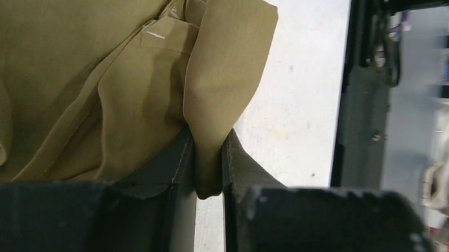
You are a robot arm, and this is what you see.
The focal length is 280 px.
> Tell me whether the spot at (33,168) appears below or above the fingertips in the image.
below
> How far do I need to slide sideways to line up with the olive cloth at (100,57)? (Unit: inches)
left 1.6
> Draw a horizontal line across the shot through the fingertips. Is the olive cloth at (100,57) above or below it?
above
